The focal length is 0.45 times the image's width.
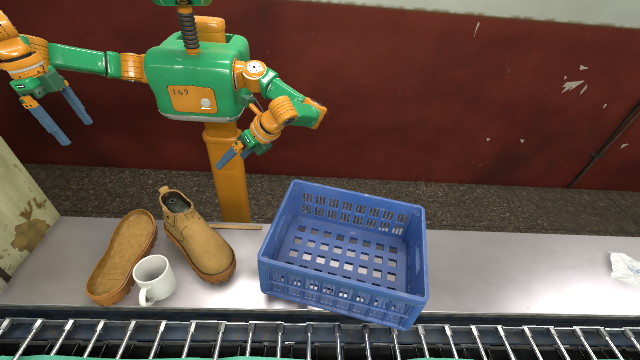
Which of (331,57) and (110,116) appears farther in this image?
(110,116)

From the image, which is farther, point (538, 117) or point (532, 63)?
point (538, 117)

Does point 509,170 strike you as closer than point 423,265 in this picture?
No

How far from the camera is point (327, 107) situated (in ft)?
6.379

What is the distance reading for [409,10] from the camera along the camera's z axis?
5.169 ft

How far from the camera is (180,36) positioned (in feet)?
3.208

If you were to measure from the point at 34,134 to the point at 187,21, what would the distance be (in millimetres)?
2031

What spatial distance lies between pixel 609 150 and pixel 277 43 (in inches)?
99.34

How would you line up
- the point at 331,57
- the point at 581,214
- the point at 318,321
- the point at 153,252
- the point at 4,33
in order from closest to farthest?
the point at 4,33 < the point at 318,321 < the point at 153,252 < the point at 331,57 < the point at 581,214

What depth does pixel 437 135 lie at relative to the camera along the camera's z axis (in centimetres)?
210.4

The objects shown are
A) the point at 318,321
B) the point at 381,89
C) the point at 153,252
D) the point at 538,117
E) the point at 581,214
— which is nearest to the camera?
the point at 318,321

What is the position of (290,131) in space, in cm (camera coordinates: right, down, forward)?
(-20.5, -33.7, 206.2)

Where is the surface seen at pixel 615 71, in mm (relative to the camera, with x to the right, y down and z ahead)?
(1807, -663, 1815)

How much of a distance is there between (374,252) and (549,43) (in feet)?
5.615

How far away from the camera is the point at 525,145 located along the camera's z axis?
2174 millimetres

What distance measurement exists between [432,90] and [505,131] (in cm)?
67.0

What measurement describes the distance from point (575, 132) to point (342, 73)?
173.2 centimetres

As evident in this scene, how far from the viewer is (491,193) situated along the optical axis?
2355 millimetres

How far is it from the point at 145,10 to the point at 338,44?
1.034 meters

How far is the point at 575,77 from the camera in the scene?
6.024 ft

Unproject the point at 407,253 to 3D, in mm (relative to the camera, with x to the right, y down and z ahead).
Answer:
(269, 226, 913)

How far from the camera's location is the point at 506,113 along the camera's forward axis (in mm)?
1996

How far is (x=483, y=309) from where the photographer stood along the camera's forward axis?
0.821 m
